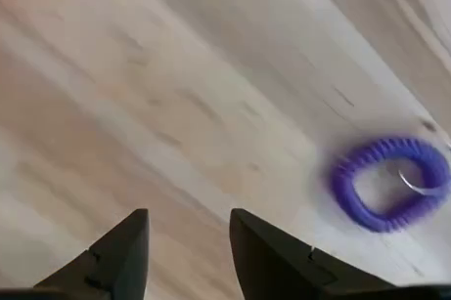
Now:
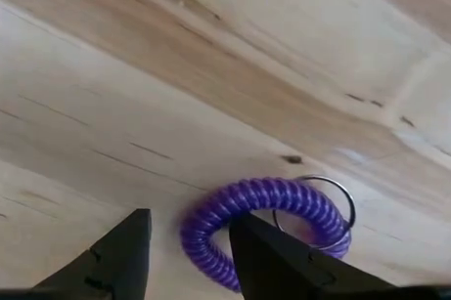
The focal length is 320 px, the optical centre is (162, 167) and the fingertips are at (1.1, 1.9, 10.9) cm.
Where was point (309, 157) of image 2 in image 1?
[439, 126]
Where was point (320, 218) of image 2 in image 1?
[430, 170]
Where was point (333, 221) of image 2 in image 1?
[439, 173]
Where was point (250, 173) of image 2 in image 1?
[398, 128]
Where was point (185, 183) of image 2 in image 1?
[355, 127]
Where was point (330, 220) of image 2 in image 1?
[437, 172]
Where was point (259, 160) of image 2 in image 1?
[407, 120]
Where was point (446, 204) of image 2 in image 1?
out of view
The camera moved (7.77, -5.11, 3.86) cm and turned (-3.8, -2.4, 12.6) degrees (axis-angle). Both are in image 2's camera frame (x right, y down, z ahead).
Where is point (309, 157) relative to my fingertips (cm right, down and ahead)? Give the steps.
Same point in image 1: (439, 126)
Lens distortion: small
Corrected for the turn = (439, 126) rotated by (3.8, 2.4, -12.6) degrees = (449, 38)
Shift in x = 449 − 309 = 140 px
Pixels from centre = 449 − 162 = 287 px
Depth = (focal length × move right − pixels from centre × move ahead) / shift = (320 × 7.77 − 287 × 3.86) / 140 = (2486.4 − 1107.82) / 140 = 1378.58 / 140 = 9.8 cm
Right of the camera = (x − centre x) × depth / focal length = (309 − 162) × 9.8 / 320 = 4.5 cm
Down from the camera = (y − centre y) × depth / focal length = (157 − 167) × 9.8 / 320 = -0.3 cm
From the fingertips = (right, down, depth) − fingertips = (4.5, -0.3, 9.8) − (1.1, 1.9, 10.9) = (3.4, -2.2, -1.1) cm
Between the fingers? no
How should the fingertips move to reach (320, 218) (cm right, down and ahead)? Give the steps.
Same point in image 1: (430, 170)
Lens distortion: small
Corrected for the turn = (430, 170) rotated by (3.8, 2.4, -12.6) degrees = (447, 86)
Shift in y = 86 − 218 = -132 px
Pixels from centre = 86 − 167 = -81 px
Depth = (focal length × move down − pixels from centre × move ahead) / shift = (320 × (-5.11) − (-81) × 3.86) / (-132) = (-1635.2 − (-312.66)) / (-132) = -1322.54 / (-132) = 10.0 cm
Right of the camera = (x − centre x) × depth / focal length = (320 − 162) × 10.0 / 320 = 4.9 cm
Down from the camera = (y − centre y) × depth / focal length = (218 − 167) × 10.0 / 320 = 1.6 cm
From the fingertips = (right, down, depth) − fingertips = (4.9, 1.6, 10.0) − (1.1, 1.9, 10.9) = (3.8, -0.3, -0.9) cm
Between the fingers? maybe
